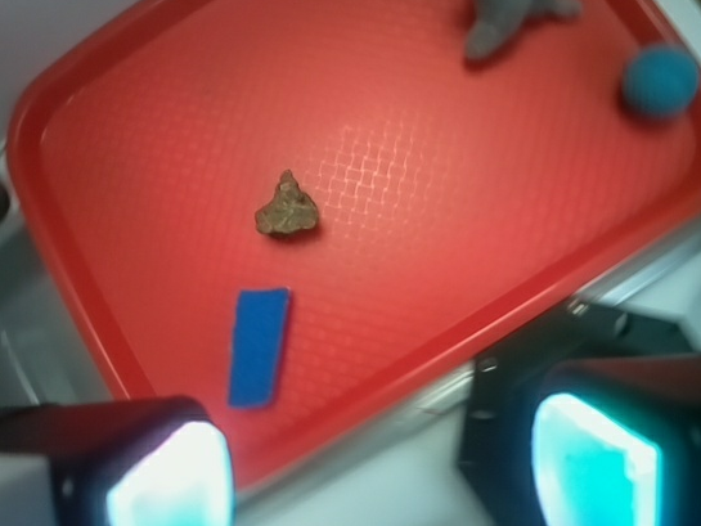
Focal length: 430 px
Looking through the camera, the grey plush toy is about 0.23 m away.
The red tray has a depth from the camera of 0.28 m.
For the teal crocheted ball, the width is 0.04 m.
